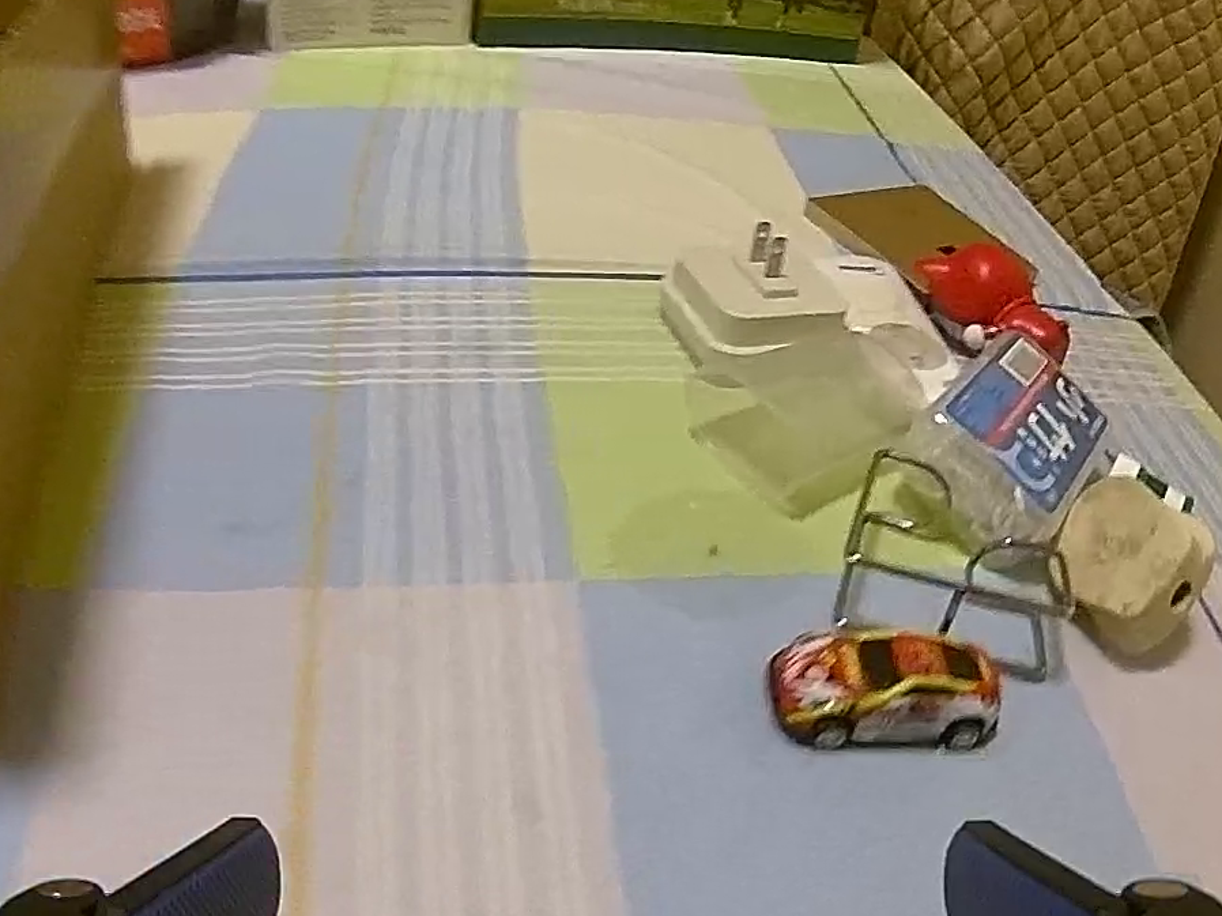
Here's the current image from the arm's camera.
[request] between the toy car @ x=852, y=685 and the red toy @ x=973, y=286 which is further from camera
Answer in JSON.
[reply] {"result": "red toy"}
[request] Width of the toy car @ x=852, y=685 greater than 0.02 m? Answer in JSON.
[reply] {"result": true}
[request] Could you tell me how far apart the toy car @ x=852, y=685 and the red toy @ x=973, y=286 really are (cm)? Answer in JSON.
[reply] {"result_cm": 22}
